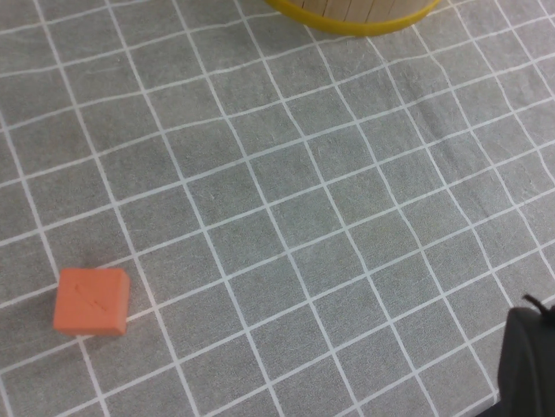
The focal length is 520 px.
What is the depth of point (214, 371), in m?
0.341
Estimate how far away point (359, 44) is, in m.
0.457
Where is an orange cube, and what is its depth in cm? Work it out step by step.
Position in the image: (92, 304)
Endpoints: (91, 269), (91, 334)
Apparent span = 334 - 269 = 65 px
Real span ≈ 3.8 cm
Distance from the camera = focal length * real span / apparent span = 520 * 3.8 / 65 = 30.4 cm
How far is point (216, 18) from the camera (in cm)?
42.8
